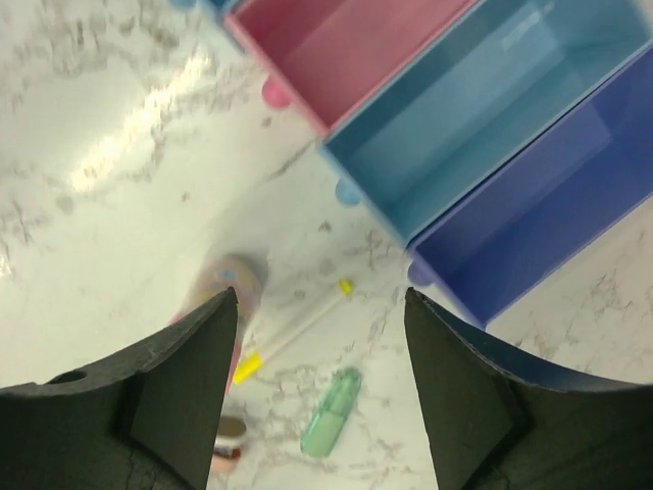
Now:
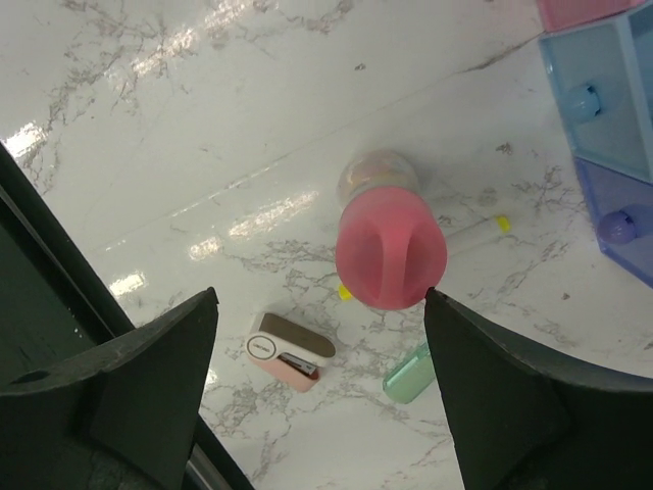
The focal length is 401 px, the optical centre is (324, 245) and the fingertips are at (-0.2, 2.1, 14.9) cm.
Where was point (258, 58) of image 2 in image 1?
[102, 211]
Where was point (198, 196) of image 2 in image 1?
[91, 329]
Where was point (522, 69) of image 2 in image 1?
[314, 165]
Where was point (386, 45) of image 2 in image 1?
[199, 176]
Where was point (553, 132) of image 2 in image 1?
[357, 205]
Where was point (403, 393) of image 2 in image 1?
[320, 448]
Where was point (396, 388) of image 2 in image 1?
[311, 445]
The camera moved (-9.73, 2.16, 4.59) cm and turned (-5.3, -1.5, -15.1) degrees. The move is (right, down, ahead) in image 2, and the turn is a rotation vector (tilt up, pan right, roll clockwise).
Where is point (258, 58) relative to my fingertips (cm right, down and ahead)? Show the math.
Same point in image 1: (102, 211)
Lens distortion: small
Corrected for the turn = (102, 211) rotated by (5.3, 1.5, 15.1) degrees = (133, 118)
Disparity in x = 133 − 258 = -125 px
Pixels from centre = 133 − 324 = -191 px
Depth = (focal length × move right − pixels from centre × move ahead) / disparity = (401 × (-9.73) − (-191) × 4.59) / (-125) = (-3901.73 − (-876.69)) / (-125) = -3025.04 / (-125) = 24.2 cm
Right of the camera = (x − centre x) × depth / focal length = (258 − 324) × 24.2 / 401 = -4.0 cm
Down from the camera = (y − centre y) × depth / focal length = (58 − 245) × 24.2 / 401 = -11.3 cm
Offset = (right, down, depth) − fingertips = (-4.0, -11.3, 24.2) − (-0.2, 2.1, 14.9) = (-3.8, -13.4, 9.3) cm
Is that point where the fingertips would close? no
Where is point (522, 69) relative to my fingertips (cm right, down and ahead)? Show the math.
Same point in image 1: (314, 165)
Lens distortion: small
Corrected for the turn = (314, 165) rotated by (5.3, 1.5, 15.1) degrees = (351, 128)
Disparity in x = 351 − 522 = -171 px
Pixels from centre = 351 − 324 = 27 px
Depth = (focal length × move right − pixels from centre × move ahead) / disparity = (401 × (-9.73) − 27 × 4.59) / (-171) = (-3901.73 − 123.93) / (-171) = -4025.66 / (-171) = 23.5 cm
Right of the camera ≈ 11.8 cm
Down from the camera ≈ -10.5 cm
Offset = (right, down, depth) − fingertips = (11.8, -10.5, 23.5) − (-0.2, 2.1, 14.9) = (12.0, -12.6, 8.6) cm
Is that point where the fingertips would close? no
